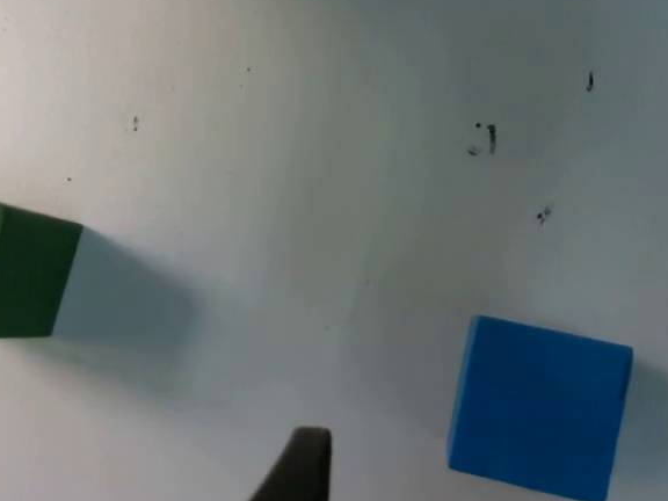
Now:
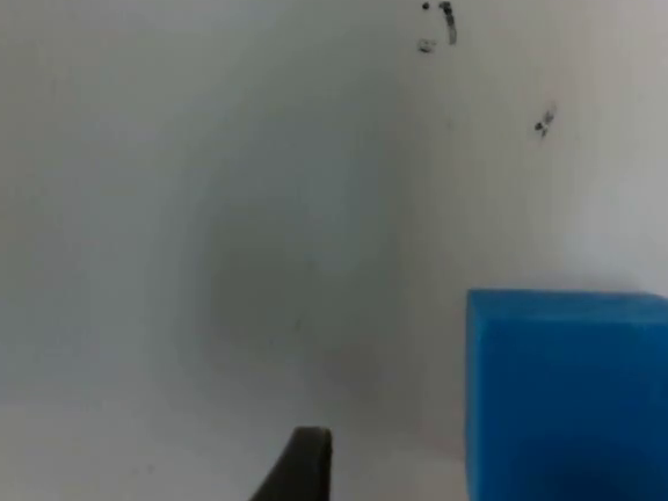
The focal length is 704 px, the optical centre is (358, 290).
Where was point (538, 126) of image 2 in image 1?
[539, 216]
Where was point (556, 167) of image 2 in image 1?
[547, 246]
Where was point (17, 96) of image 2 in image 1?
[192, 131]
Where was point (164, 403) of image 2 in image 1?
[242, 358]
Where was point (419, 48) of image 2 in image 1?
[469, 151]
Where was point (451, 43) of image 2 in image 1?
[491, 152]
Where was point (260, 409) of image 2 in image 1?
[310, 376]
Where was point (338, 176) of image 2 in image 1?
[398, 224]
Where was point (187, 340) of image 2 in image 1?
[269, 317]
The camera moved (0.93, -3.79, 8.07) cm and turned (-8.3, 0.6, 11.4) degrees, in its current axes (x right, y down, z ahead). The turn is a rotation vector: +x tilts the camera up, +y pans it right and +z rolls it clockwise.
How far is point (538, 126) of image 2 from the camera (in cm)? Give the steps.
Same point in image 1: (539, 216)
Lens distortion: small
Corrected for the turn = (539, 216) rotated by (8.3, -0.6, -11.4) degrees = (508, 77)
Shift in y = 77 - 126 = -49 px
Pixels from centre = 77 - 290 = -213 px
Depth = (focal length · move down - pixels from centre · move ahead) / shift = (704 · (-3.79) - (-213) · 8.07) / (-49) = (-2668.16 - (-1718.91)) / (-49) = -949.25 / (-49) = 19.4 cm
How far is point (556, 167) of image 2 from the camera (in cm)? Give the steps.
Same point in image 1: (547, 246)
Lens distortion: small
Corrected for the turn = (547, 246) rotated by (8.3, -0.6, -11.4) degrees = (521, 106)
Shift in y = 106 - 167 = -61 px
Pixels from centre = 106 - 290 = -184 px
Depth = (focal length · move down - pixels from centre · move ahead) / shift = (704 · (-3.79) - (-184) · 8.07) / (-61) = (-2668.16 - (-1484.88)) / (-61) = -1183.28 / (-61) = 19.4 cm
